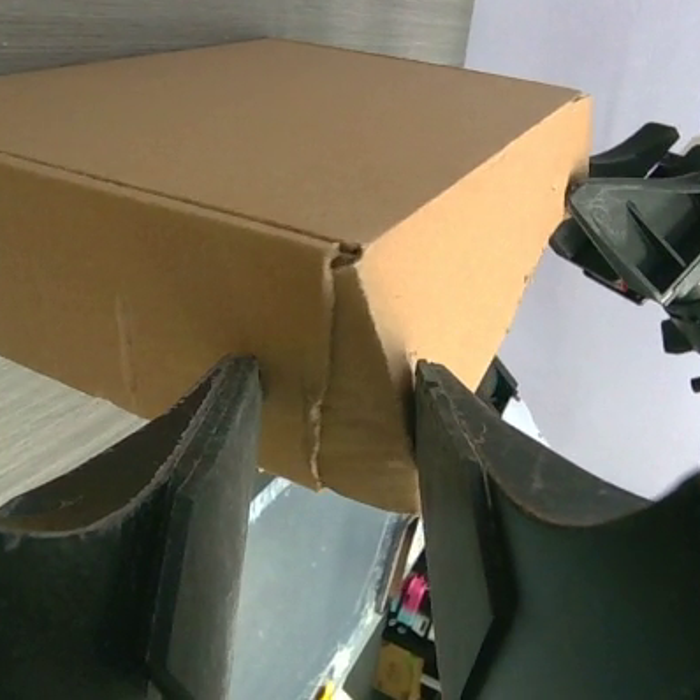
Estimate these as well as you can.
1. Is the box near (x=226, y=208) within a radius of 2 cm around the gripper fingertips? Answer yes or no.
No
